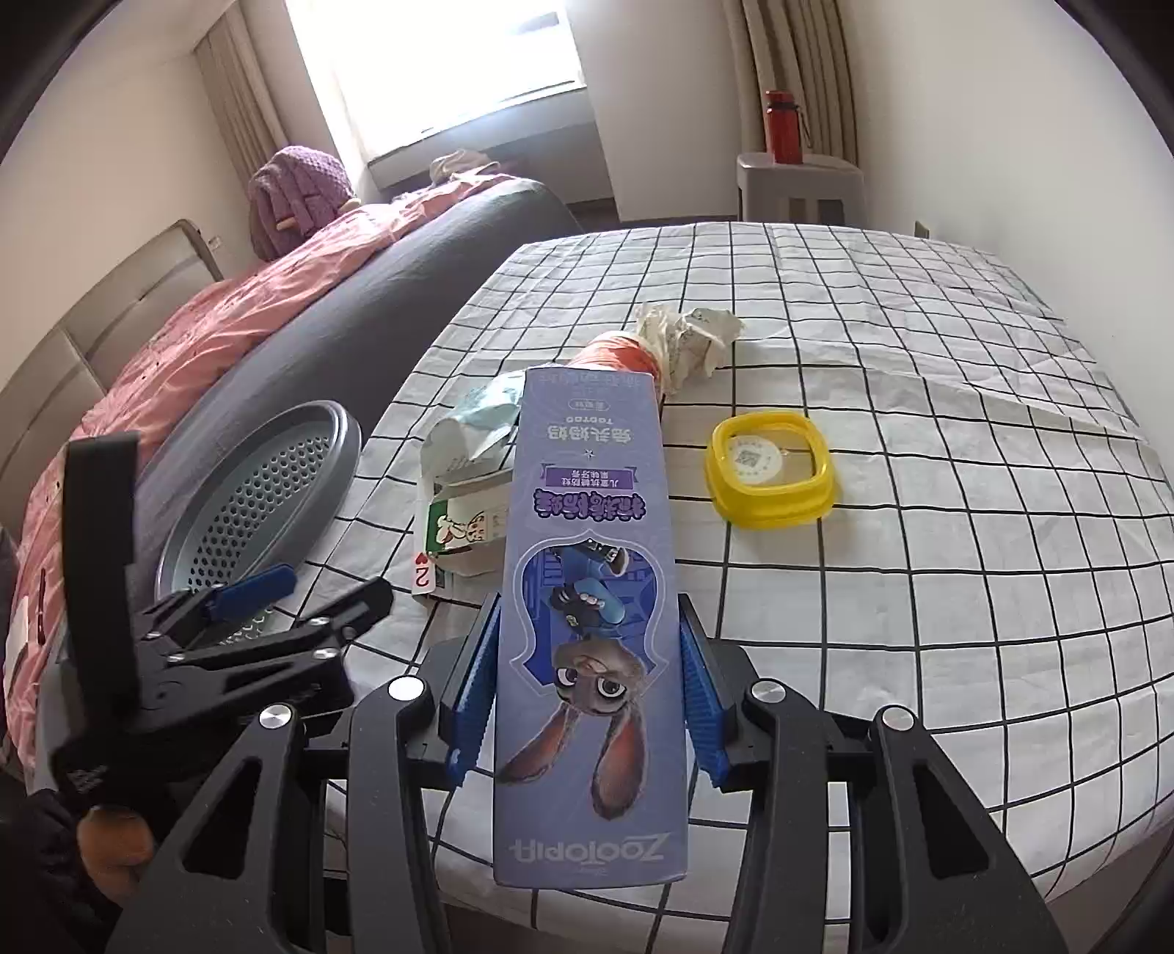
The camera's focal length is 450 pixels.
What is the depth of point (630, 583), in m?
0.107
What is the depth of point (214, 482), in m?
0.372
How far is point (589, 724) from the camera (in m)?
0.088
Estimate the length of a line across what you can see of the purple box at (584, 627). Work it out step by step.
Physical span: about 4.1 cm
Opposite edges: (500, 627), (678, 627)
Span in the image = 678 - 500 = 178 px
